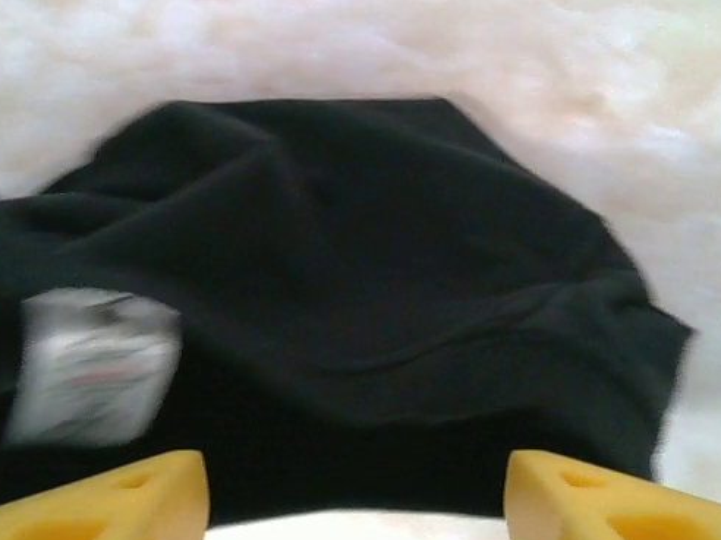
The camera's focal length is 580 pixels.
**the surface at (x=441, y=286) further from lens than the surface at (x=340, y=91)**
No.

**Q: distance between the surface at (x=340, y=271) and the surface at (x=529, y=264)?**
66 millimetres.

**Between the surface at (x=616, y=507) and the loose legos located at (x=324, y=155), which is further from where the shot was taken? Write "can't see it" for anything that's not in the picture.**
can't see it

